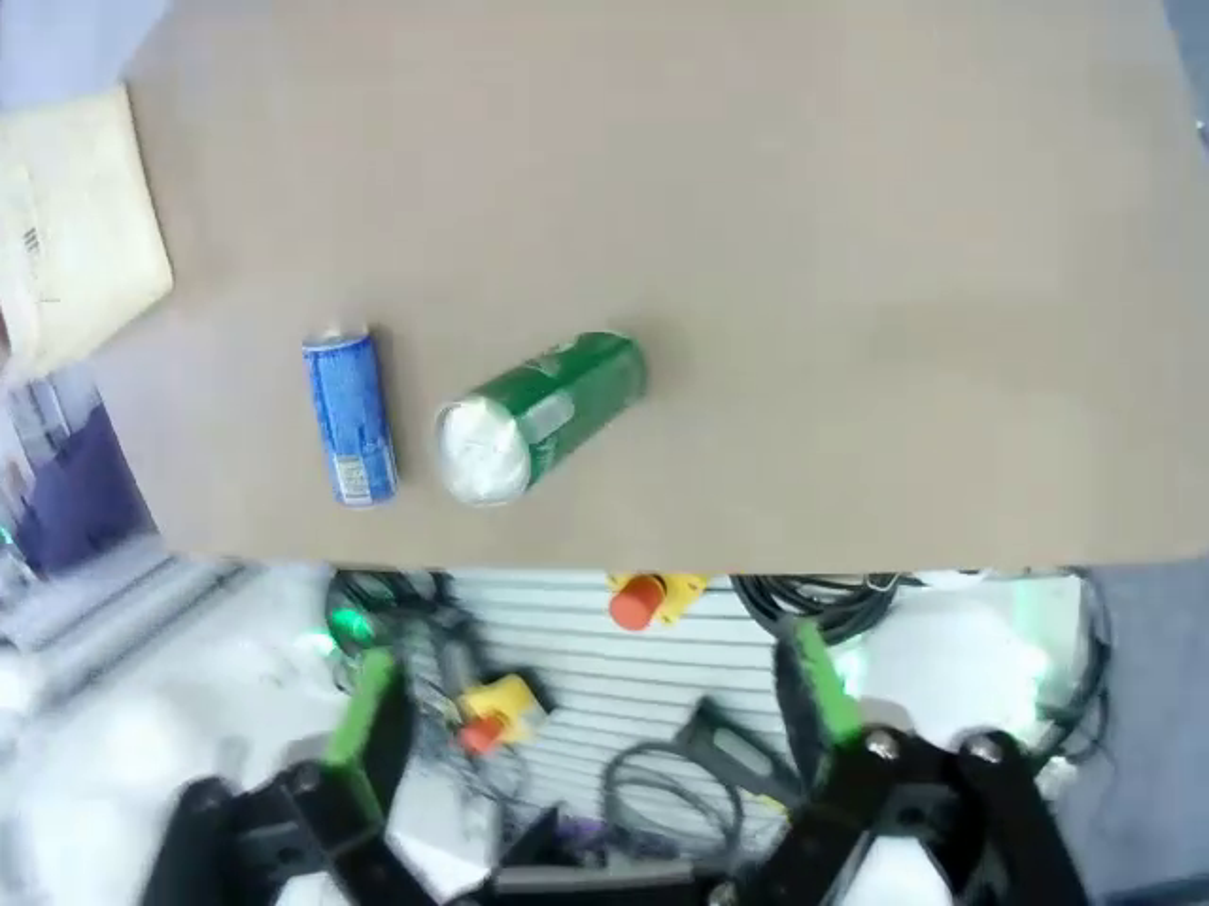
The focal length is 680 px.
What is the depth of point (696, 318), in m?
0.363
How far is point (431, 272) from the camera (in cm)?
43.5
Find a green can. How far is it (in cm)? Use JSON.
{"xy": [518, 423], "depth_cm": 28.2}
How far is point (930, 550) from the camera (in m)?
0.353
